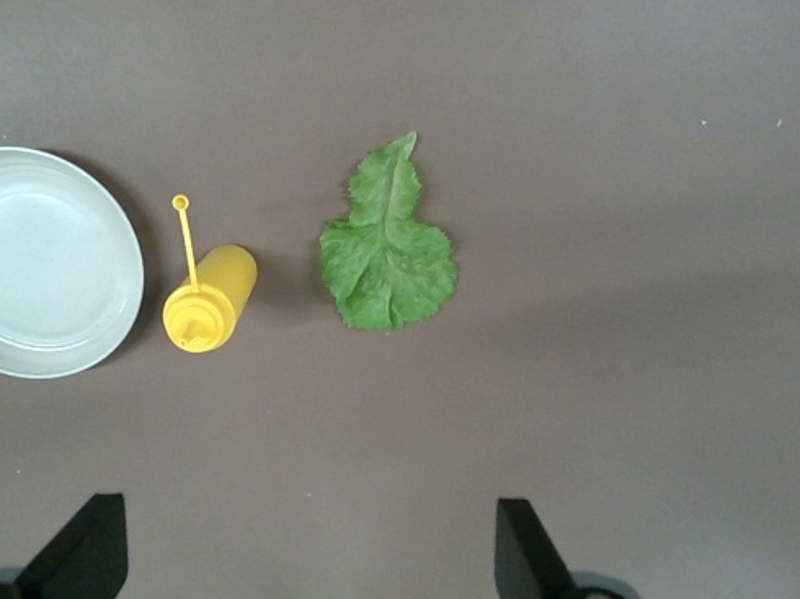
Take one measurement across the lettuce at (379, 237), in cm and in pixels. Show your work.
Physical size ~ 14.0 cm
Edges: (357, 170), (408, 323)
Size in pixels = sqrt((408 - 357)**2 + (323 - 170)**2) = 161 px
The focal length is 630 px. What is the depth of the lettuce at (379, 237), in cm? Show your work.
Depth = focal length * physical size / size in pixels = 630 * 14.0 / 161 = 54.8 cm
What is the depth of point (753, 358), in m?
0.581
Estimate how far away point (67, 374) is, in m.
0.551
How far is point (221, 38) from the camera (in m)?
0.504
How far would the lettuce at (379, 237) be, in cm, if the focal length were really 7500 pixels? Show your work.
Depth = focal length * physical size / size in pixels = 7500 * 14.0 / 161 = 652.2 cm
